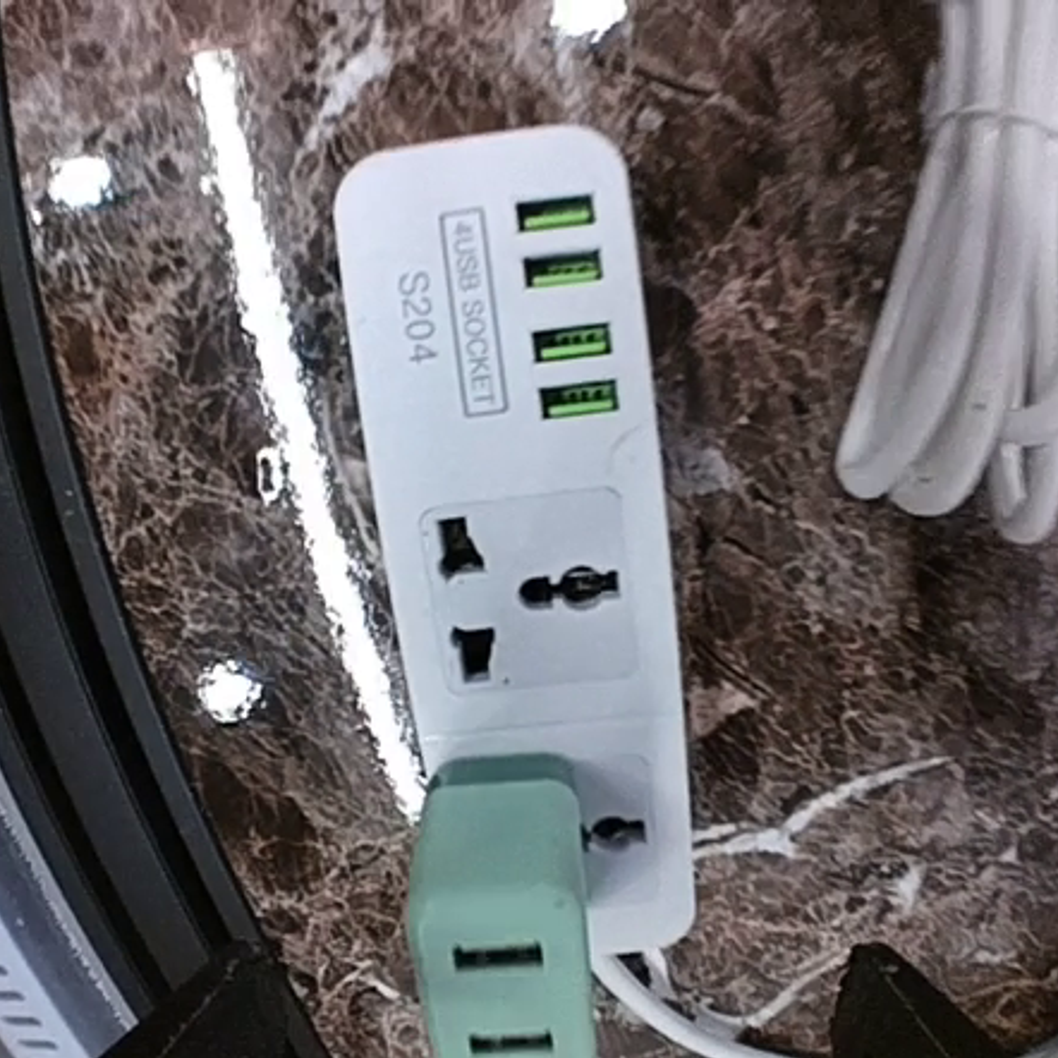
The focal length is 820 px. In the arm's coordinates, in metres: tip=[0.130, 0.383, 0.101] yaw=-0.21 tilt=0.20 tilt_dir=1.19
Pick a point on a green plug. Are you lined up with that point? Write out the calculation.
Green plug: pixel (503, 946)
Where the gripper would land: (559, 933)
Error right in the image ≈ -0.008 m
Error up in the image ≈ -0.003 m
Image right, in the arm's axes = (cos(yaw), sin(yaw)) = (cos(-0.21), sin(-0.21)) = (0.978, -0.208)
Image up, in the arm's axes = (-sin(yaw), cos(yaw)) = (0.208, 0.978)
Move = error right · image right + error up · image up = -0.008 · (0.978, -0.208) + (-0.003) · (0.208, 0.978) = (-0.008, -0.001) m
New position = tip + move = (0.130, 0.383) + (-0.008, -0.001) = (0.122, 0.382) m
Distance to move = √((-0.008)² + (-0.001)²) = 0.008 m
Lined up (within 0.02 m)? 0.008 < 0.02, so yes
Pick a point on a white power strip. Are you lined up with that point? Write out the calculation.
White power strip: pixel (630, 673)
Where the gripper would land: (559, 933)
Error right in the image ≈ 0.015 m
Error up in the image ≈ 0.022 m
Image right, in the arm's axes = (cos(yaw), sin(yaw)) = (cos(-0.21), sin(-0.21)) = (0.978, -0.208)
Image up, in the arm's axes = (-sin(yaw), cos(yaw)) = (0.208, 0.978)
Move = error right · image right + error up · image up = 0.015 · (0.978, -0.208) + 0.022 · (0.208, 0.978) = (0.019, 0.018) m
New position = tip + move = (0.130, 0.383) + (0.019, 0.018) = (0.149, 0.401) m
Distance to move = √(0.019² + 0.018²) = 0.026 m
Lined up (within 0.02 m)? 0.026 ≥ 0.02, so no
